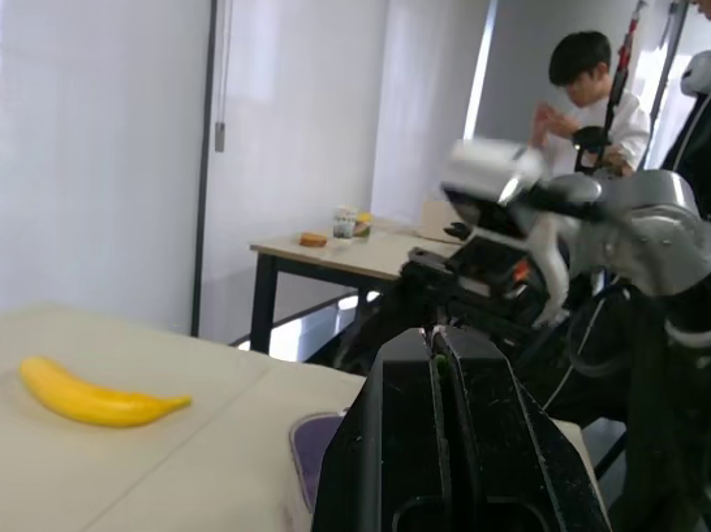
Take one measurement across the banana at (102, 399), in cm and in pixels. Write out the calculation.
Actual size: about 14.7 cm
Opposite edges: (23, 378), (162, 416)
Size in pixels = sqrt((162 - 23)^2 + (416 - 378)^2) = 144 px
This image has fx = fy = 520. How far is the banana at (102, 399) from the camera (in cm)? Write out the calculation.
Depth = focal length * actual size / size in pixels = 520 * 14.7 / 144 = 53.1 cm
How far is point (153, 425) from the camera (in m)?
0.498
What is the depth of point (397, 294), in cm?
27.9
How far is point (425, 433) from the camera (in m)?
0.063
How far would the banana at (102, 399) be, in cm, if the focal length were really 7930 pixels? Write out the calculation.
Depth = focal length * actual size / size in pixels = 7930 * 14.7 / 144 = 809.5 cm
